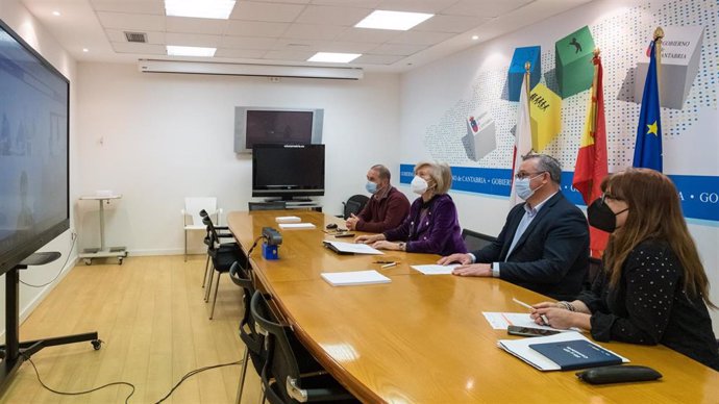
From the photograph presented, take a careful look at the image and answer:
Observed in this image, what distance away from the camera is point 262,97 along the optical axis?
775 centimetres

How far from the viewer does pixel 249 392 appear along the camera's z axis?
9.97 ft

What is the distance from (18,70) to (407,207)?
291cm

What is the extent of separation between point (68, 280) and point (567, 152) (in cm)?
542

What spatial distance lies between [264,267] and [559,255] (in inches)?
60.5

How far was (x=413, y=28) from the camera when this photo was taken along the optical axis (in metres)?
5.32

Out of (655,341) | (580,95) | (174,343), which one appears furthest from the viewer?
(580,95)

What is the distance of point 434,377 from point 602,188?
44.0 inches

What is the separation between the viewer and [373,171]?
4.77 meters

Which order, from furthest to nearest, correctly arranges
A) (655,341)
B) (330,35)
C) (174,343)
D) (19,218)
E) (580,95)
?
(330,35), (580,95), (174,343), (19,218), (655,341)

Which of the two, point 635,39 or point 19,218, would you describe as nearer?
point 19,218

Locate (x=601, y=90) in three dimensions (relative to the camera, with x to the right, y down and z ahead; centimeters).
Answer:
(196, -90, 421)

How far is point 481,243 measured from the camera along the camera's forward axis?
3533 millimetres

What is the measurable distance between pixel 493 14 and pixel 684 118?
1.91 m

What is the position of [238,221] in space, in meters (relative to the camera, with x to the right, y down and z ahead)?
(-1.15, 0.18, 4.93)

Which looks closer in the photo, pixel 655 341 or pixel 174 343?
pixel 655 341

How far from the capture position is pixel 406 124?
818cm

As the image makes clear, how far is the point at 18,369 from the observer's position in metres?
3.26

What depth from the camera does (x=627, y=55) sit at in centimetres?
411

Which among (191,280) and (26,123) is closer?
(26,123)

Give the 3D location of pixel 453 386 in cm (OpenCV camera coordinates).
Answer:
(25, 48, 136)

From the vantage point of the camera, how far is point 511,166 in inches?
222

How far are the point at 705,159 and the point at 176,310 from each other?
436 cm
